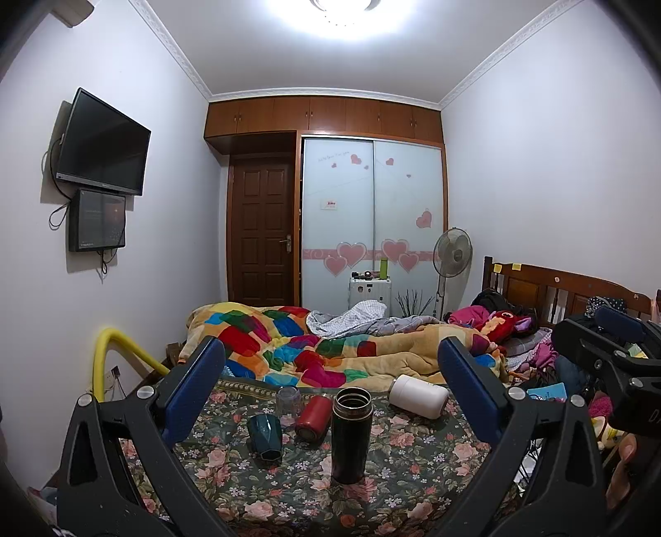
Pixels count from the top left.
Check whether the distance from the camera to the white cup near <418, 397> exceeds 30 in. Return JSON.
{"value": false}
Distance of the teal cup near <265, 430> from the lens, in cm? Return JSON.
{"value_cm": 41.7}
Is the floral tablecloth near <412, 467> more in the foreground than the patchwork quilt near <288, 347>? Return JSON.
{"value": true}
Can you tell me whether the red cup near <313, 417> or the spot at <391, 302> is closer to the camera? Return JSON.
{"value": "red cup near <313, 417>"}
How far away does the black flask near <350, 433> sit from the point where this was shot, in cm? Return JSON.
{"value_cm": 31.5}
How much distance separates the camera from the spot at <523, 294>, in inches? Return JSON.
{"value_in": 50.7}
